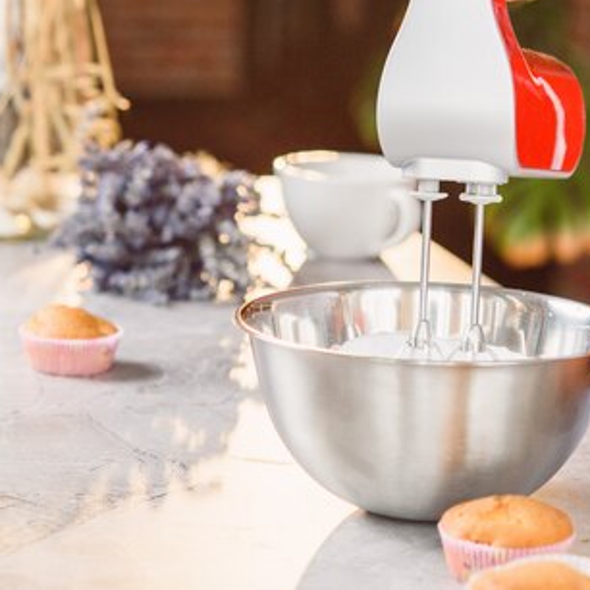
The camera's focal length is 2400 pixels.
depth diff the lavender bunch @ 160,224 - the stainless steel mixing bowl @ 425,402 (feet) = 2.0
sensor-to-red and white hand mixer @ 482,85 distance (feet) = 4.0
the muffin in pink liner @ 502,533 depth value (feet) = 4.0
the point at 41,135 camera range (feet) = 6.8
